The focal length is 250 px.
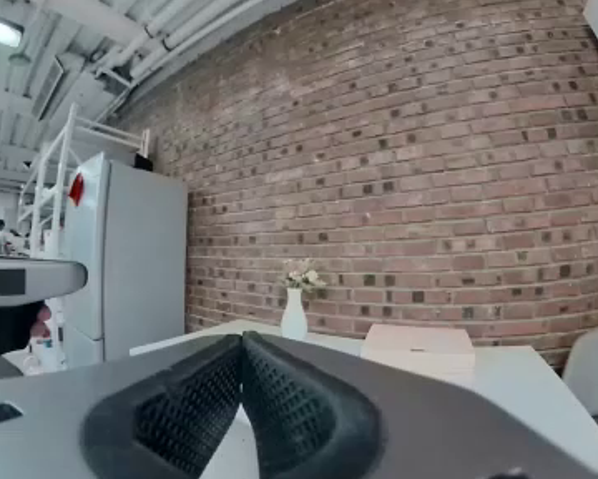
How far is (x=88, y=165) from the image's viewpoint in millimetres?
957

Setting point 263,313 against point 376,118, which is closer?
point 376,118

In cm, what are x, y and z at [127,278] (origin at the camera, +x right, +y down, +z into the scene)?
(-82.1, 21.4, 104.0)

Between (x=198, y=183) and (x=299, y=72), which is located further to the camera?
(x=198, y=183)

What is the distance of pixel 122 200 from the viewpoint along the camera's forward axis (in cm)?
101.0

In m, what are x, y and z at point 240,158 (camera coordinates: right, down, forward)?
(-0.323, -0.454, 1.337)

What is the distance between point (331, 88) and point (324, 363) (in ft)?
4.28

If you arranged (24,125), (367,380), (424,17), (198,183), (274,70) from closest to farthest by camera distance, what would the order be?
1. (367,380)
2. (424,17)
3. (274,70)
4. (198,183)
5. (24,125)

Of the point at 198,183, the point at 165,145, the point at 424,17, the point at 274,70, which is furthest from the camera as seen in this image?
the point at 165,145

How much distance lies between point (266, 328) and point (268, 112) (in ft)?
3.68

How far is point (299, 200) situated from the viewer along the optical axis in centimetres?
117.8

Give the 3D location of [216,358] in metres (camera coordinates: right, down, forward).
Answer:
(-0.029, 0.046, 0.088)

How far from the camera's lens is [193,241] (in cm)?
146.7

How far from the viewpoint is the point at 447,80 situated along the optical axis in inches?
35.74

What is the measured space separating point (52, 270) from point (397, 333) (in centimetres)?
98.3

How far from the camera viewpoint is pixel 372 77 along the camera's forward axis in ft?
3.42

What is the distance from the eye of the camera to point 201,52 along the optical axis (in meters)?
1.57

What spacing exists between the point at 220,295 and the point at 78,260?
2.566ft

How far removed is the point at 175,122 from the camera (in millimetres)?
1636

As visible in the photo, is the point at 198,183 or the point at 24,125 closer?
the point at 198,183

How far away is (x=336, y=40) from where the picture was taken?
111.3cm

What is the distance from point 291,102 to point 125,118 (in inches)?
81.02

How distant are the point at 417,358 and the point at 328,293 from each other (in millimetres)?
485
